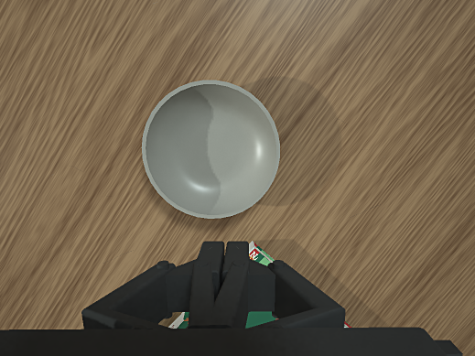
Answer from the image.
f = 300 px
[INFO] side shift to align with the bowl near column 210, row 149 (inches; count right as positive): -0.8
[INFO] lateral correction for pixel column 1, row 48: left
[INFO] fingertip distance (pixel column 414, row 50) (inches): 9.4
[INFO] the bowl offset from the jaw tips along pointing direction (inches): 4.9
